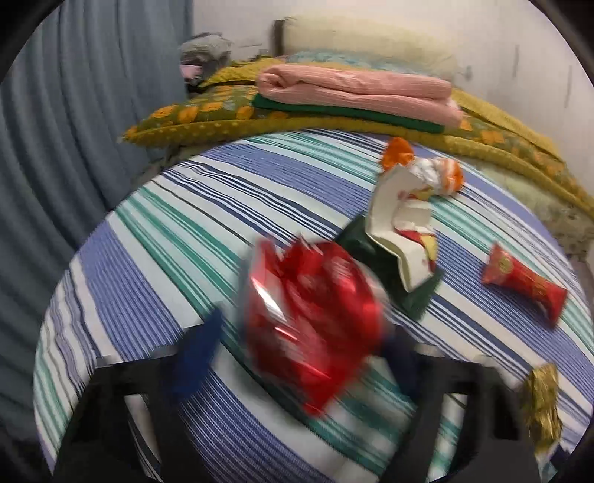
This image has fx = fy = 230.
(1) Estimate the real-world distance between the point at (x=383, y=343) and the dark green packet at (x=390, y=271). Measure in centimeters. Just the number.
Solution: 6.6
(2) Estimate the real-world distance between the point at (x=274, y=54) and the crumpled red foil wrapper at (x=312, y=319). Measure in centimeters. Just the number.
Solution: 236.1
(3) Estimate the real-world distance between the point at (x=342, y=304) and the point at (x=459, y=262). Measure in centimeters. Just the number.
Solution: 14.2
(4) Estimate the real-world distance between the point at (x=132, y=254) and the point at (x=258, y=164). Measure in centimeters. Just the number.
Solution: 16.9
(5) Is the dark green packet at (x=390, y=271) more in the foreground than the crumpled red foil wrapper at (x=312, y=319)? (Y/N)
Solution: N.
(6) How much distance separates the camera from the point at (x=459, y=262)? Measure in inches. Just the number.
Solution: 6.2
